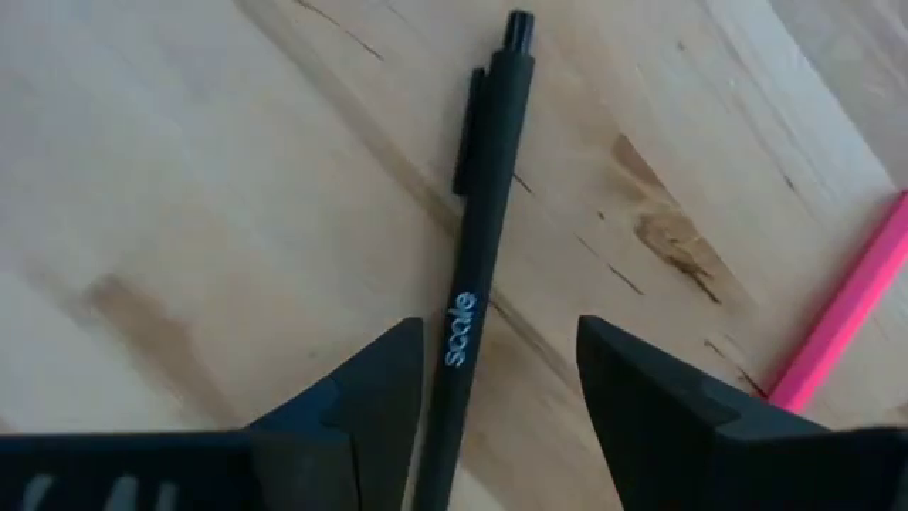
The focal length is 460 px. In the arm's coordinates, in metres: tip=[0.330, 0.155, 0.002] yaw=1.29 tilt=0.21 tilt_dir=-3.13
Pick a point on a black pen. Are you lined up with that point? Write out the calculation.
Black pen: pixel (475, 242)
Spot straight below the gripper: (506, 322)
Gap right in the image ≈ -0.008 m
Gap up in the image ≈ 0.022 m
Image right, in the arm's axes = (cos(yaw), sin(yaw)) = (cos(1.29), sin(1.29)) = (0.277, 0.961)
Image up, in the arm's axes = (-sin(yaw), cos(yaw)) = (-0.961, 0.277)
Move = gap right × image right + gap up × image up = -0.008 × (0.277, 0.961) + 0.022 × (-0.961, 0.277) = (-0.023, -0.002) m
Target = tip + move = (0.330, 0.155) + (-0.023, -0.002) = (0.307, 0.153) m
Distance to move = √((-0.023)² + (-0.002)²) = 0.023 m
Lined up (within 0.02 m)? 0.023 ≥ 0.02, so no
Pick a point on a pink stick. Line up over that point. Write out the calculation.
Pink stick: pixel (851, 304)
Spot straight below the gripper: (506, 322)
Gap right in the image ≈ 0.088 m
Gap up in the image ≈ 0.006 m
Image right, in the arm's axes = (cos(yaw), sin(yaw)) = (cos(1.29), sin(1.29)) = (0.277, 0.961)
Image up, in the arm's axes = (-sin(yaw), cos(yaw)) = (-0.961, 0.277)
Move = gap right × image right + gap up × image up = 0.088 × (0.277, 0.961) + 0.006 × (-0.961, 0.277) = (0.019, 0.086) m
Target = tip + move = (0.330, 0.155) + (0.019, 0.086) = (0.349, 0.241) m
Distance to move = √(0.019² + 0.086²) = 0.088 m
Lined up already (within 0.02 m)? 0.088 ≥ 0.02, so no
